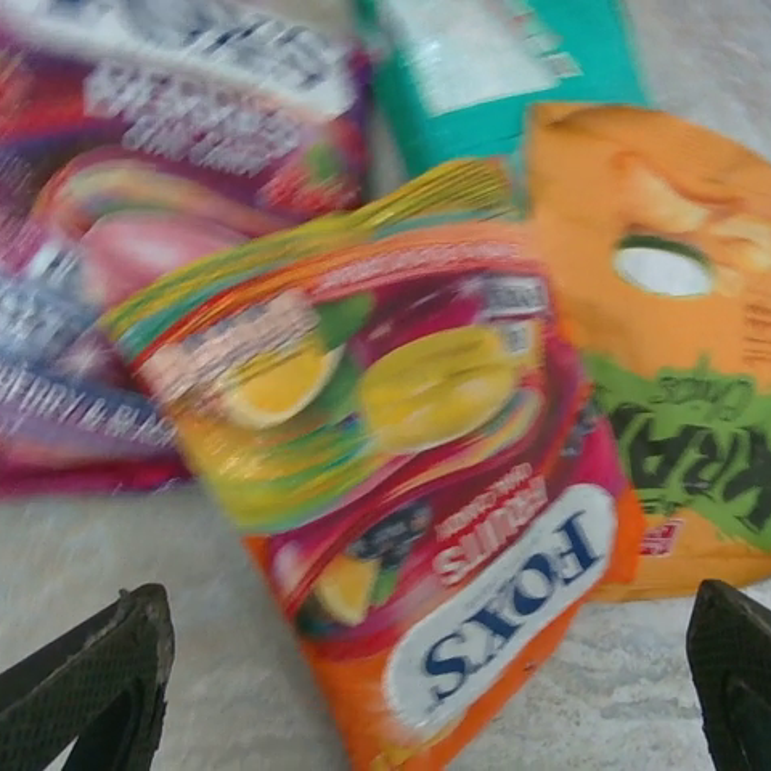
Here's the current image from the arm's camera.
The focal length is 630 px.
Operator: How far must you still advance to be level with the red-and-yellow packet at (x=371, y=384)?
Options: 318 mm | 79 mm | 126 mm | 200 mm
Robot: 79 mm
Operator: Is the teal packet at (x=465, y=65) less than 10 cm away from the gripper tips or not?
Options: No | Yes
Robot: No
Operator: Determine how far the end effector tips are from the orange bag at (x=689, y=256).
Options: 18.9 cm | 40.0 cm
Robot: 18.9 cm
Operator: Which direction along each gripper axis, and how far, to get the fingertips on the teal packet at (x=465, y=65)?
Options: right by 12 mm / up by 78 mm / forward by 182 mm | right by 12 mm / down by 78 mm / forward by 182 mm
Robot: right by 12 mm / up by 78 mm / forward by 182 mm
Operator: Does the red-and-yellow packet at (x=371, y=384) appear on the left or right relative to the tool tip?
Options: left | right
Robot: left
